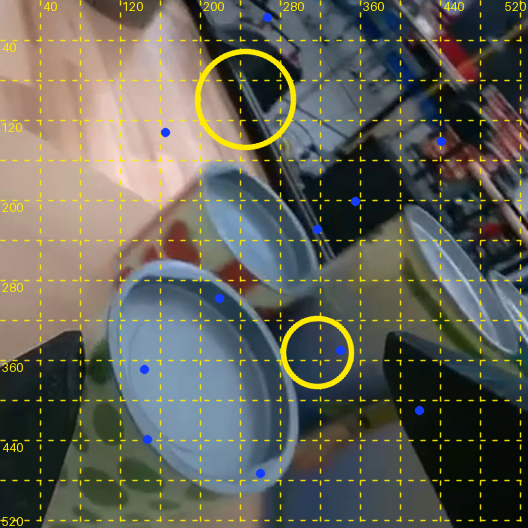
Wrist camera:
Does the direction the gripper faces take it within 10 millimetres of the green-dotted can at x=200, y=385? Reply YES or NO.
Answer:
NO
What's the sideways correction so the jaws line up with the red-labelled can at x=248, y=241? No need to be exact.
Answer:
Right by 10 millimetres
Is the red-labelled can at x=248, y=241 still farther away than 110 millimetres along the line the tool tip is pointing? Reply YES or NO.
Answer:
NO
